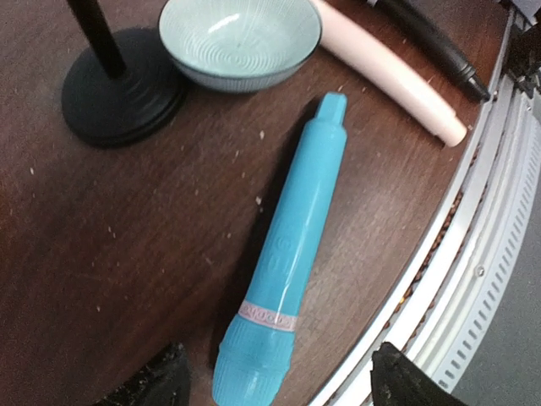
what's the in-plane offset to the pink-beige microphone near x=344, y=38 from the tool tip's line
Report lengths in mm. Right by 52 millimeters; up by 134 millimeters.
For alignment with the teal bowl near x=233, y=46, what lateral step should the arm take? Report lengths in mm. Left by 39 millimeters.
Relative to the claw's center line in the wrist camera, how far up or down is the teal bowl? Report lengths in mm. Up by 125 millimeters.
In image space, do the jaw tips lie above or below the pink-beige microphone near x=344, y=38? Below.
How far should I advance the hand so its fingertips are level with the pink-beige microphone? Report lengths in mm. 181 millimeters.
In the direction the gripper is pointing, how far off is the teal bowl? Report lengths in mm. 176 millimeters.
